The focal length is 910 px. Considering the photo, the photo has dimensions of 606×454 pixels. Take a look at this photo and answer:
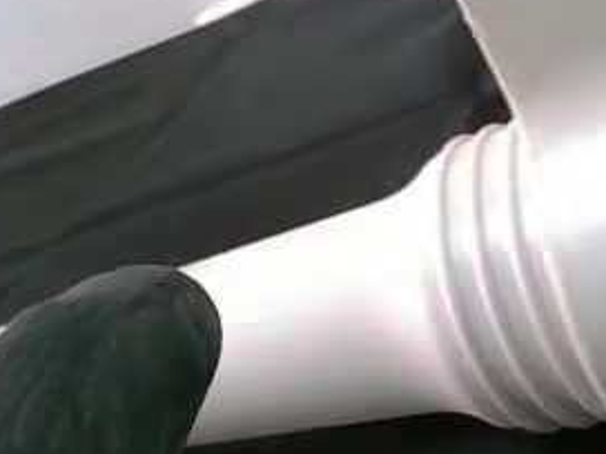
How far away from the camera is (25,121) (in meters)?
0.766

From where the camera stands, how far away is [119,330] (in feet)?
0.273

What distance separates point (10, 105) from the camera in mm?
814

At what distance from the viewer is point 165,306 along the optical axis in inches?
3.68

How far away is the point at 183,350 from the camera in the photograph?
9.5cm

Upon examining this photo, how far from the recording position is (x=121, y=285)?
0.092 m

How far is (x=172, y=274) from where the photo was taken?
0.101 metres

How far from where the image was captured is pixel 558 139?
0.375 feet

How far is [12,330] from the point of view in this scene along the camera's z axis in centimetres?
8.1
